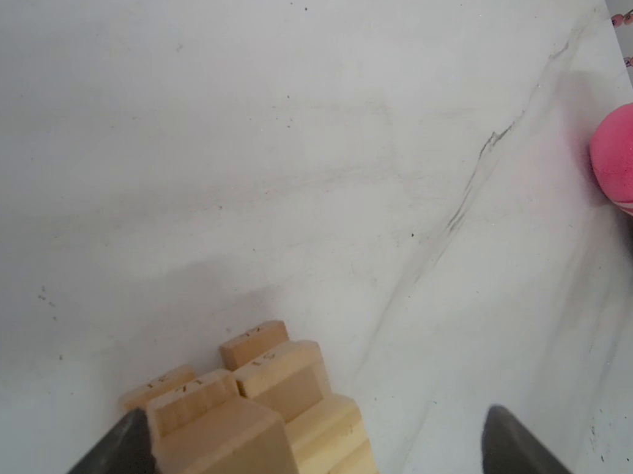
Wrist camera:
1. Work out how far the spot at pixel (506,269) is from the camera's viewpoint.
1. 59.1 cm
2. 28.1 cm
2
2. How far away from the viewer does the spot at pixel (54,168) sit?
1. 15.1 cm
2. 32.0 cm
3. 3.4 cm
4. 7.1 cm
1
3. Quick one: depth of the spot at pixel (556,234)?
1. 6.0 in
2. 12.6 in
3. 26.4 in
2
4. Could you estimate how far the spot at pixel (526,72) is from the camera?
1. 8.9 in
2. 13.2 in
2
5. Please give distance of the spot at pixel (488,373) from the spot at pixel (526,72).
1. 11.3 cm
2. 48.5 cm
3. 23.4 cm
3
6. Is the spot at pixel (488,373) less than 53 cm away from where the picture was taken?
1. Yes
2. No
1
